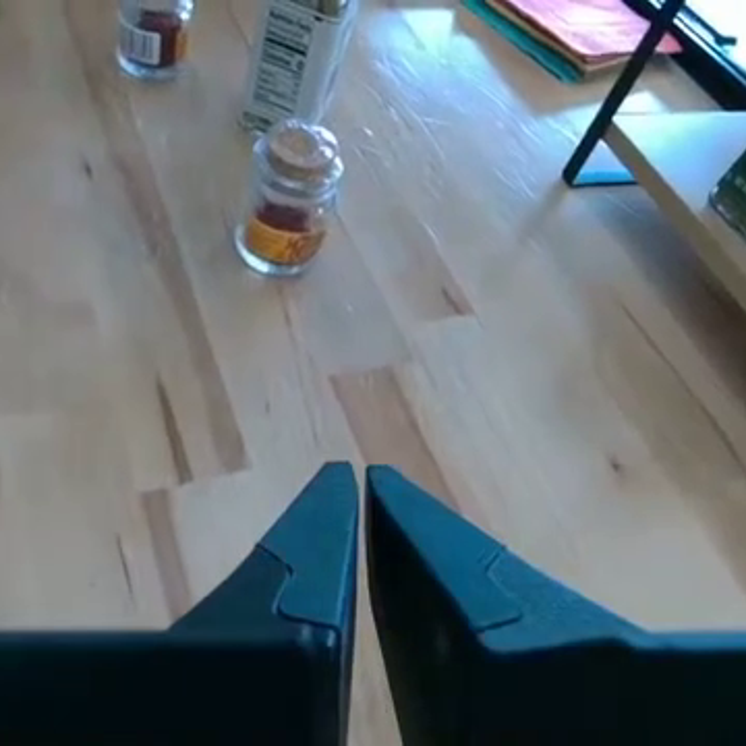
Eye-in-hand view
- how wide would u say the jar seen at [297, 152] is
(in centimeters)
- 3.6 cm, roughly.
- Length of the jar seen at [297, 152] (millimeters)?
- I'd guess 67 mm.
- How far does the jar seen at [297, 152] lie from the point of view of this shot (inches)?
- The depth is 10.9 in.
